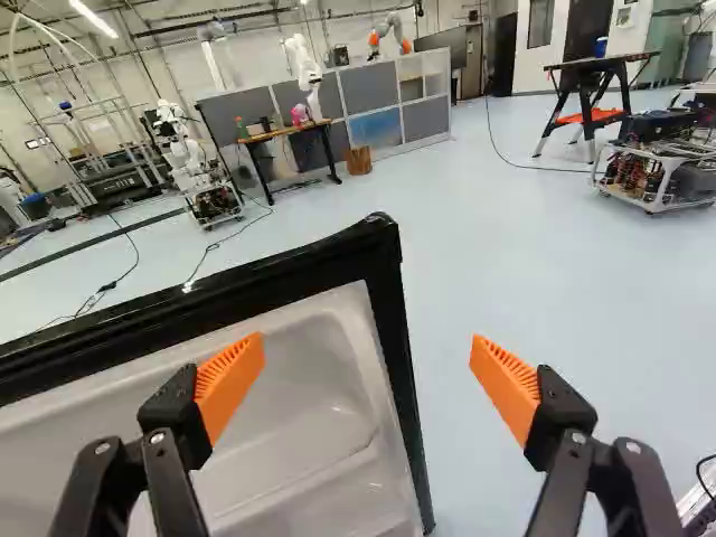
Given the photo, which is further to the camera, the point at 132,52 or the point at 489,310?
the point at 132,52

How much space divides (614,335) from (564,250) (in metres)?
0.638

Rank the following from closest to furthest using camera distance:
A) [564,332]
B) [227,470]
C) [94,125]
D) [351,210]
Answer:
1. [227,470]
2. [564,332]
3. [351,210]
4. [94,125]

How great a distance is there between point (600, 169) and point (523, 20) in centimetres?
717.1

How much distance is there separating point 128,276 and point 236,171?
5.785 feet

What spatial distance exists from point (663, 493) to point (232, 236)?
2885mm

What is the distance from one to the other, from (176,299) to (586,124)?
10.423ft

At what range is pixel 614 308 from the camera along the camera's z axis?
42.94 inches

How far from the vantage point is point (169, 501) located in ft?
0.265

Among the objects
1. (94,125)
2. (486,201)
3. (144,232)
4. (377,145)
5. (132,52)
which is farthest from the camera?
(132,52)

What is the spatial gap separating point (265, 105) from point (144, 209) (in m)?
2.630

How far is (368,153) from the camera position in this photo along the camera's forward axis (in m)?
3.572

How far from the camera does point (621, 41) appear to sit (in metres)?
5.009

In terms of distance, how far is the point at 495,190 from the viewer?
233.0cm

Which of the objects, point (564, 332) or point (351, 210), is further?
point (351, 210)

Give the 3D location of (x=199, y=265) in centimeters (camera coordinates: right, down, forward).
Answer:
(-138.0, -11.4, 216.5)

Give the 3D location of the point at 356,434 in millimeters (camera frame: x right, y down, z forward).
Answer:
(-12, 141, 242)

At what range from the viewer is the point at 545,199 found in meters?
2.014

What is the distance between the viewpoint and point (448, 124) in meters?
4.270

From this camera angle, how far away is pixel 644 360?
0.885m

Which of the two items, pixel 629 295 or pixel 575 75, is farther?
pixel 575 75

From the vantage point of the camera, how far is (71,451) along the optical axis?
18.7 centimetres

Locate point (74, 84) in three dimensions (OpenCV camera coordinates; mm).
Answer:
(-5727, -3796, 4871)
